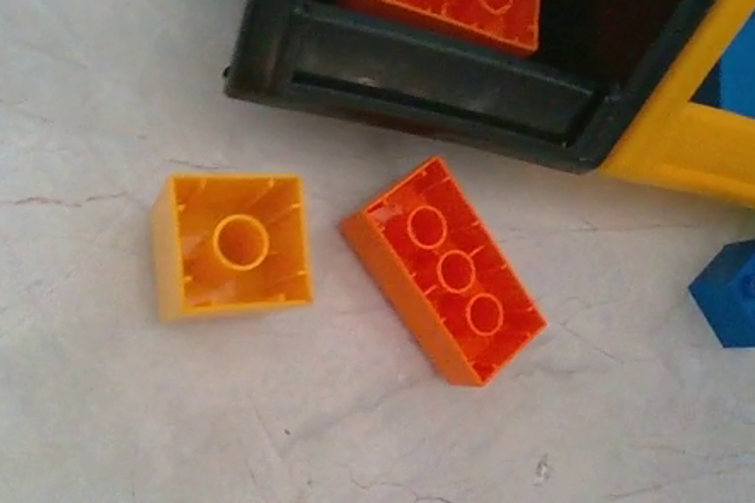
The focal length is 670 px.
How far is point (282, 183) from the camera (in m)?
0.160
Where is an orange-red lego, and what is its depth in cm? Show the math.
Location: (445, 294)
Opposite edges: (388, 192), (506, 363)
Size in the image = √((506 − 388)² + (363 − 192)²) = 208 px
Real size ≈ 6.3 cm
Distance = focal length × real size ÷ size in the image = 670 × 6.3 ÷ 208 = 20.3 cm
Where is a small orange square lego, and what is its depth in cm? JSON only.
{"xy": [230, 246], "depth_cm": 16.2}
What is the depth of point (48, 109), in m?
0.179
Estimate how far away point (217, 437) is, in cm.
19.1
